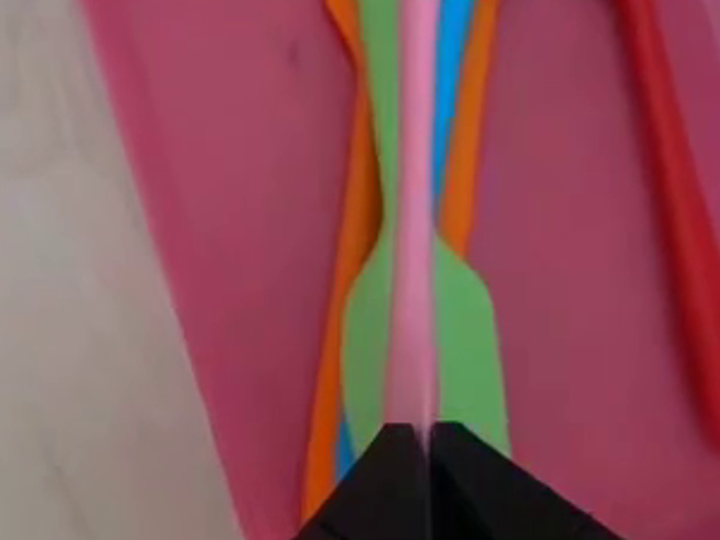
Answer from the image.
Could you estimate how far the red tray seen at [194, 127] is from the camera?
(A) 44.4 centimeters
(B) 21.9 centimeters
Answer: B
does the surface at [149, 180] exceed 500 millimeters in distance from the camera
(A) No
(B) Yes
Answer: A
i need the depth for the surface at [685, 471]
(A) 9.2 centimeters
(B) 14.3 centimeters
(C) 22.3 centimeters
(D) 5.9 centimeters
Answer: C
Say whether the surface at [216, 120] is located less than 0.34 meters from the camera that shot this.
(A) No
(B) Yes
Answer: B
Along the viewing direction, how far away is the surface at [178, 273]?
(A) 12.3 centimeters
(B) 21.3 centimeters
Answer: B
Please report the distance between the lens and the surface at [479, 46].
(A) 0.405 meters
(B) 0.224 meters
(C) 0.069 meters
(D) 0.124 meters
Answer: B
